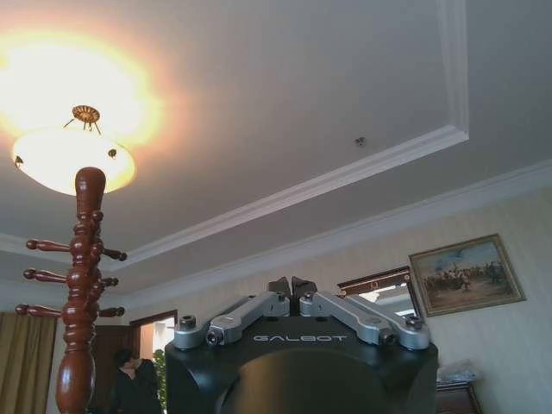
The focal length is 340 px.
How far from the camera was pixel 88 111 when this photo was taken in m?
1.968

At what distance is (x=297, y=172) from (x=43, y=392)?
4.514 meters

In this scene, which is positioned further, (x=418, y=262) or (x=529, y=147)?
(x=418, y=262)

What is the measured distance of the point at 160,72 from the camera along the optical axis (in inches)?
71.21

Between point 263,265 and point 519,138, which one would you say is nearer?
point 519,138

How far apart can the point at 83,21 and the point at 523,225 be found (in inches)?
142.41

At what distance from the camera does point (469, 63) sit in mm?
1867

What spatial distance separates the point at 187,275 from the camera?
15.058 feet

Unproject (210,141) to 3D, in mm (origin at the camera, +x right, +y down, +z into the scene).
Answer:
(-437, -481, 2377)

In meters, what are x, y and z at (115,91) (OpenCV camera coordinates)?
(-0.878, -0.663, 1.876)

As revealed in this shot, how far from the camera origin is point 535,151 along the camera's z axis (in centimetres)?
286.7

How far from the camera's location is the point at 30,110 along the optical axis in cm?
191.8

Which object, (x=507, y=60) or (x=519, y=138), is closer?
(x=507, y=60)

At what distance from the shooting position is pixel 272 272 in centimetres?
413.3

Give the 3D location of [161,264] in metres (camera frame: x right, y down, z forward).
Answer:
(-1.333, 0.656, 4.076)

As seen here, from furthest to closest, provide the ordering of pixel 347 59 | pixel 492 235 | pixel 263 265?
pixel 263 265, pixel 492 235, pixel 347 59

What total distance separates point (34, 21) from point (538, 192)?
12.712ft

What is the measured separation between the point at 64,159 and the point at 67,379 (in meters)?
1.244

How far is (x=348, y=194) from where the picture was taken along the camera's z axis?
3.097 meters

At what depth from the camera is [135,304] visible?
513.7 centimetres

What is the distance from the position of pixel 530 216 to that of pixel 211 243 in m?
3.087

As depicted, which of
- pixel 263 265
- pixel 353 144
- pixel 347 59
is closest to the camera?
pixel 347 59

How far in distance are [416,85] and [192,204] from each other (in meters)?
2.078
